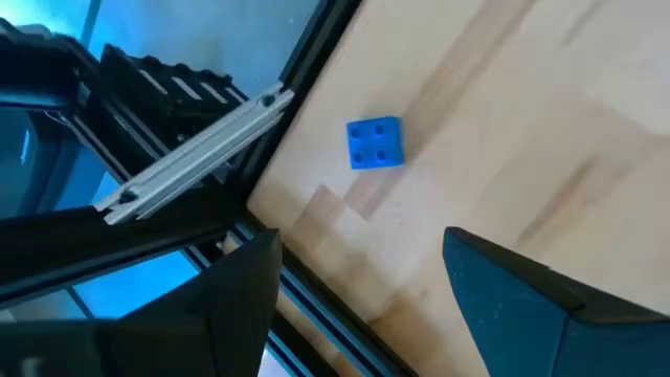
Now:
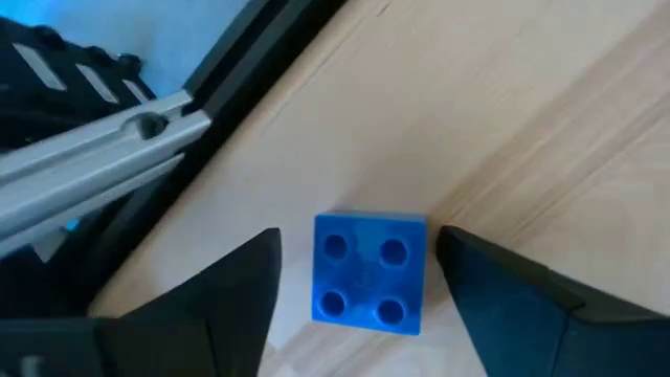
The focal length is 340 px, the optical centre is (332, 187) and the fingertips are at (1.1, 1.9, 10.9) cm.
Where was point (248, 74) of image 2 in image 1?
[310, 66]
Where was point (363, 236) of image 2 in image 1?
[367, 126]
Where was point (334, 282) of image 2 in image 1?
[357, 148]
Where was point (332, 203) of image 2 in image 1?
[356, 116]
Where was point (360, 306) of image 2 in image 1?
[370, 156]
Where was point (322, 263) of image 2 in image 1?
[351, 141]
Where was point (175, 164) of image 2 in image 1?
[280, 118]
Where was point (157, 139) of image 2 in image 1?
[271, 106]
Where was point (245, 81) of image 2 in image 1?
[310, 67]
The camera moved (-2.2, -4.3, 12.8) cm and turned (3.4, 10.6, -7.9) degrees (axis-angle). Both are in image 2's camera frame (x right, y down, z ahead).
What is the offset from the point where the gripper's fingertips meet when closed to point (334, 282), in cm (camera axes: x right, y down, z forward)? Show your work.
Same point in image 1: (357, 148)
Lens distortion: small
With the camera's turn undone = (357, 148) rotated by (-3.4, -10.6, 7.9) degrees = (298, 168)
Shift in y = 168 - 282 = -114 px
Pixels from centre = 168 - 187 = -19 px
Depth = (focal length · move down - pixels from centre · move ahead) / shift = (340 · (-4.3) - (-19) · 12.8) / (-114) = (-1462 - (-243.2)) / (-114) = -1218.8 / (-114) = 10.7 cm
Right of the camera = (x - centre x) · depth / focal length = (334 - 332) · 10.7 / 340 = 0.1 cm
Down from the camera = (y - centre y) · depth / focal length = (282 - 187) · 10.7 / 340 = 3.0 cm
From the fingertips = (right, down, depth) - fingertips = (0.1, 3.0, 10.7) - (1.1, 1.9, 10.9) = (-1.0, 1.1, -0.2) cm
Between the fingers? maybe
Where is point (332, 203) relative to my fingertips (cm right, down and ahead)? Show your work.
Same point in image 1: (356, 116)
Lens distortion: small
With the camera's turn undone = (356, 116) rotated by (-3.4, -10.6, 7.9) degrees = (301, 136)
Shift in y = 136 - 203 = -67 px
Pixels from centre = 136 - 187 = -51 px
Depth = (focal length · move down - pixels from centre · move ahead) / shift = (340 · (-4.3) - (-51) · 12.8) / (-67) = (-1462 - (-652.8)) / (-67) = -809.2 / (-67) = 12.1 cm
Right of the camera = (x - centre x) · depth / focal length = (332 - 332) · 12.1 / 340 = 0.0 cm
Down from the camera = (y - centre y) · depth / focal length = (203 - 187) · 12.1 / 340 = 0.6 cm
From the fingertips = (right, down, depth) - fingertips = (0.0, 0.6, 12.1) - (1.1, 1.9, 10.9) = (-1.1, -1.3, 1.2) cm
Between the fingers? maybe
